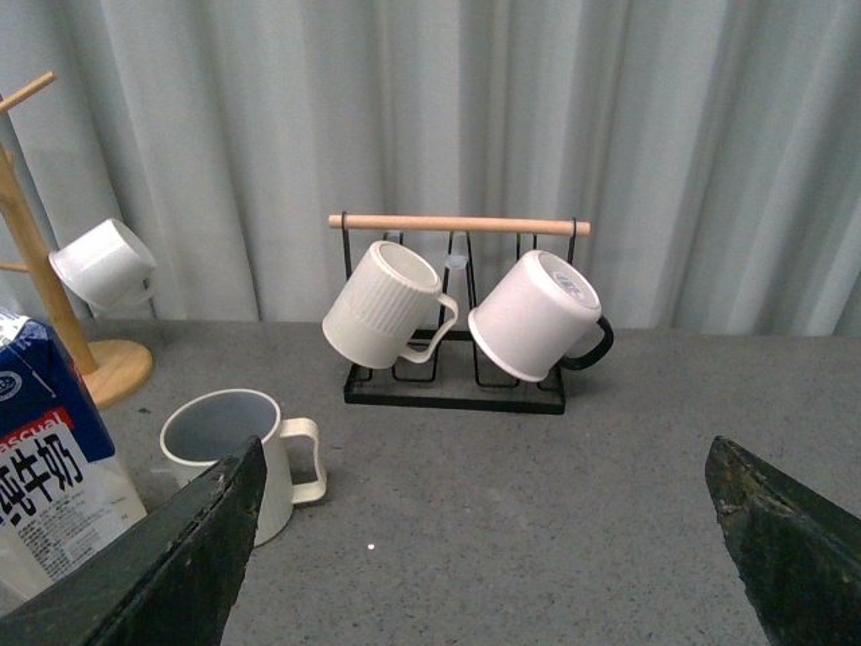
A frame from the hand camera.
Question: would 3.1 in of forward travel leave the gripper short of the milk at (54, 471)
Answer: yes

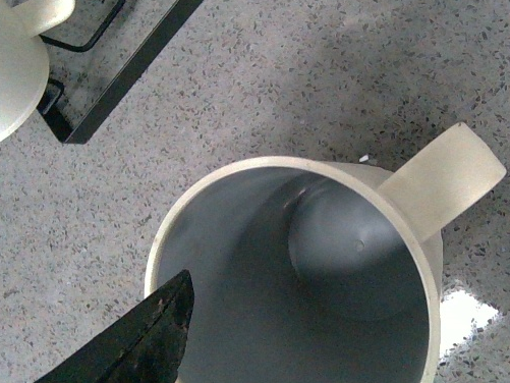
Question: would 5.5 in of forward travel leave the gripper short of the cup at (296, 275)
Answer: no

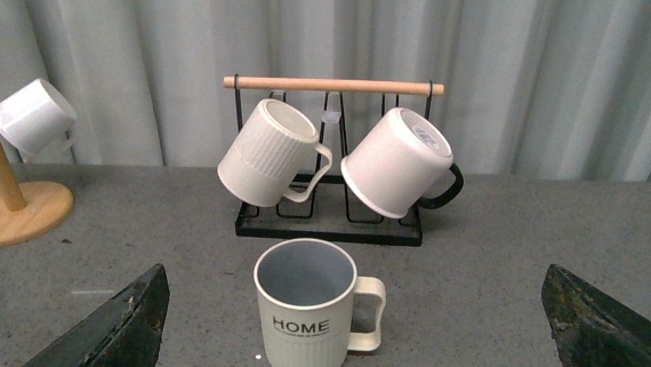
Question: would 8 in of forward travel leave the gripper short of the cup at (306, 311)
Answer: no

